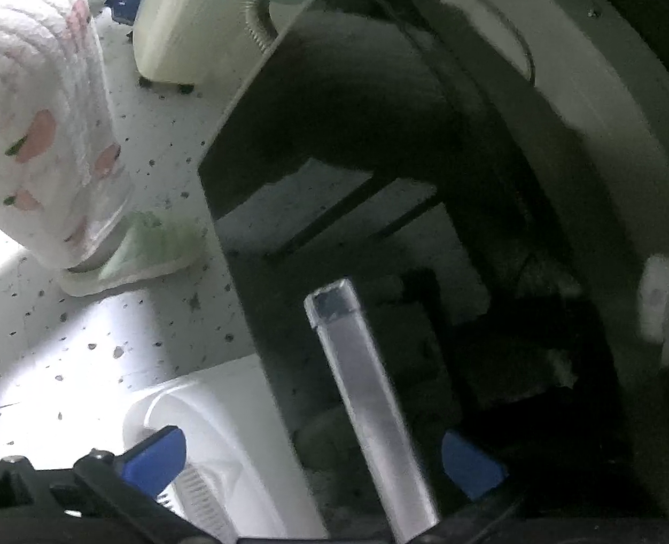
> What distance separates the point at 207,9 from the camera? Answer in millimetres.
around 666 millimetres
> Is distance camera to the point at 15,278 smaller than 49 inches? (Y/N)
Y
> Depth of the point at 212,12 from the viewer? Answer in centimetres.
around 67.8 centimetres
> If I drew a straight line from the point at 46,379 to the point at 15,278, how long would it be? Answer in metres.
around 0.182 metres
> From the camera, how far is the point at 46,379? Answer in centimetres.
around 46.7 centimetres
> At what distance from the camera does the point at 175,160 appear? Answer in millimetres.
around 813 millimetres
